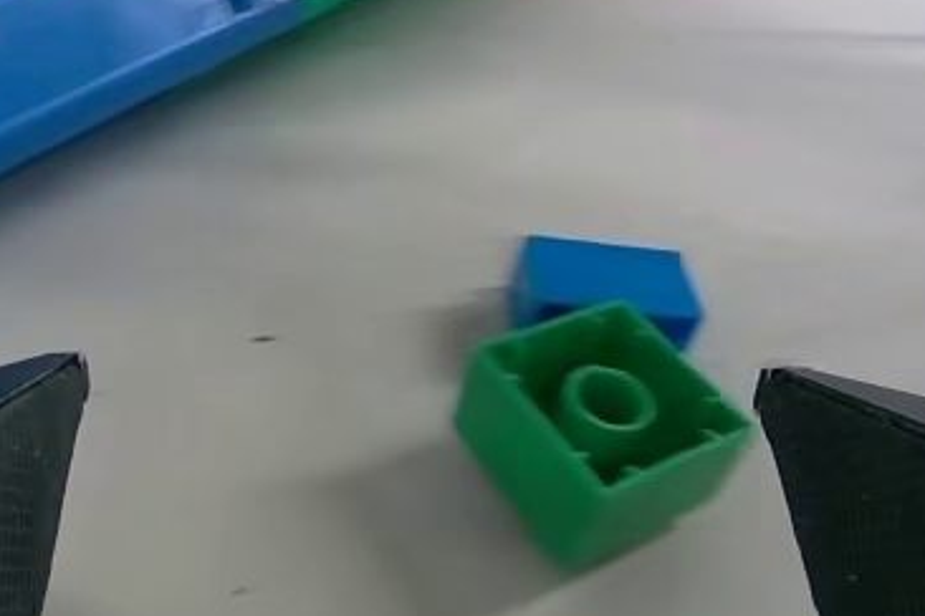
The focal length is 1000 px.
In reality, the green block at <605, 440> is 3.4 centimeters wide.
